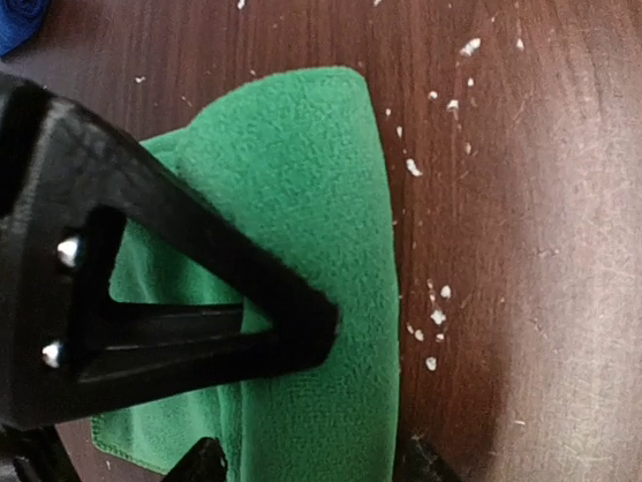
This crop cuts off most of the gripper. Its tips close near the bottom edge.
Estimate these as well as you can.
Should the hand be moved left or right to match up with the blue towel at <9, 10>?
Left.
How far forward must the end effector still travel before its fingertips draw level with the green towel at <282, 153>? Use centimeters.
3.1 centimeters.
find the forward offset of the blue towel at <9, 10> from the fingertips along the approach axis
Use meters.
0.207 meters.
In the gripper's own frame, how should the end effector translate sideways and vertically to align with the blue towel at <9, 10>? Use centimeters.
Left 24.6 centimeters; up 18.6 centimeters.
